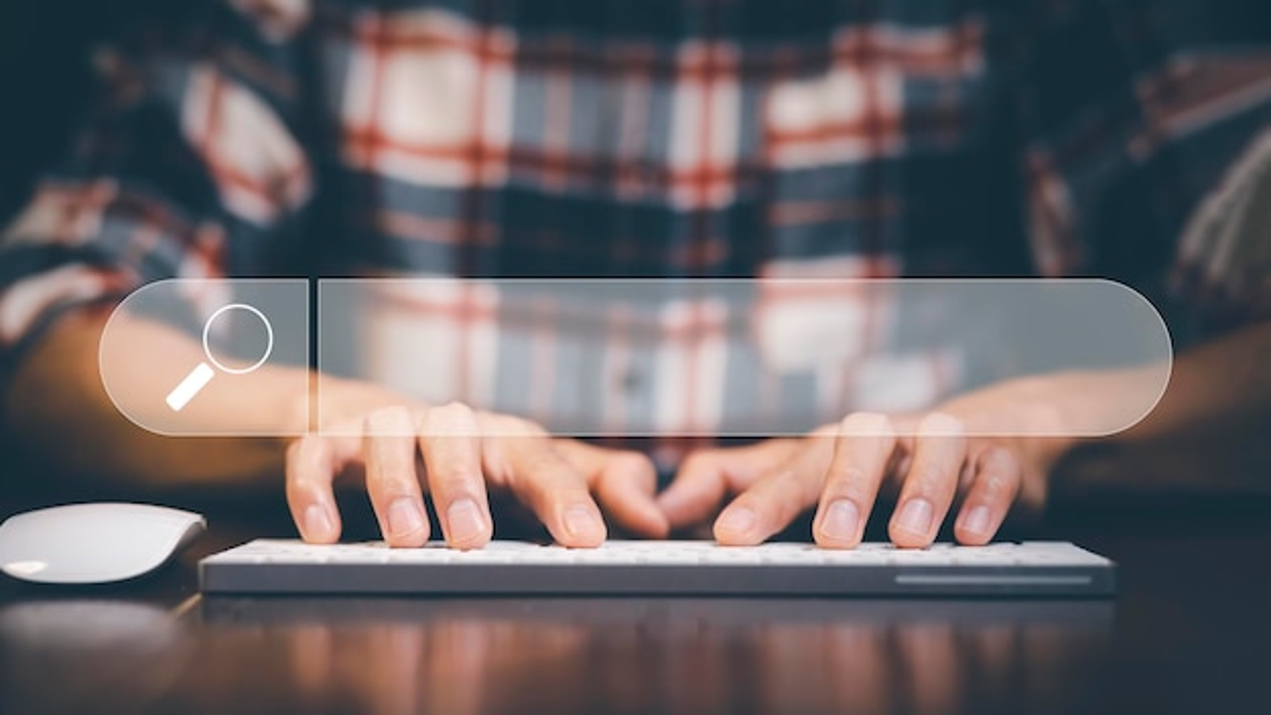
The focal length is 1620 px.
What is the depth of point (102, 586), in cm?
51.4
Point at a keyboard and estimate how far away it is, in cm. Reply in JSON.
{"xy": [662, 571], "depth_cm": 50.0}
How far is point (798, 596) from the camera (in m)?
0.500
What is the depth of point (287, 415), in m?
0.688
